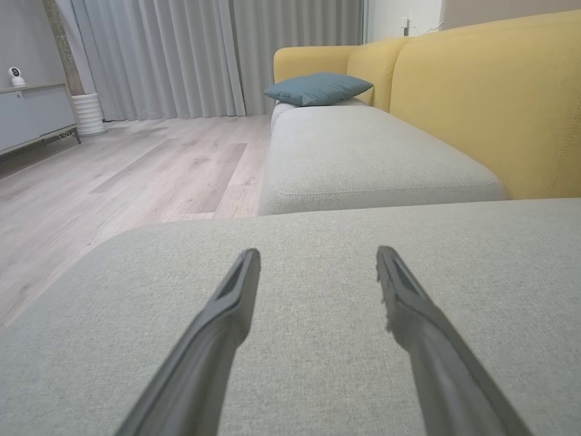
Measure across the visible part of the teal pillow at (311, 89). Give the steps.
Actual size ≈ 65.0 cm
Edge pixels: (264, 93), (372, 85)
Size in pixels = √((372 - 264)² + (93 - 85)²) = 108 px
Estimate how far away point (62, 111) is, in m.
2.300
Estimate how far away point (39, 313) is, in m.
0.293
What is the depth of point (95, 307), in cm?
29.0
